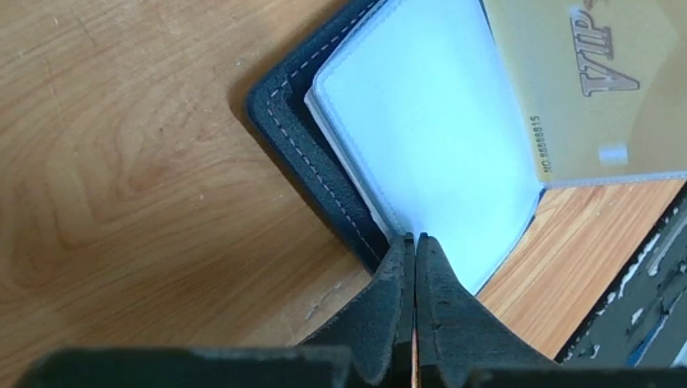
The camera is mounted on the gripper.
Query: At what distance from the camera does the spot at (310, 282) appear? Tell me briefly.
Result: Estimated at 14.0 cm.
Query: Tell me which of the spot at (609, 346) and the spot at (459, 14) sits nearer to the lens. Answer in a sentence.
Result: The spot at (459, 14) is nearer the lens.
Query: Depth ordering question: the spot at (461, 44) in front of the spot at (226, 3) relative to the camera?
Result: No.
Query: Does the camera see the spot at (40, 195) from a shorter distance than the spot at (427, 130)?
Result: Yes.
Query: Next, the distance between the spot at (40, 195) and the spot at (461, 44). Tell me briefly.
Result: approx 10.2 cm
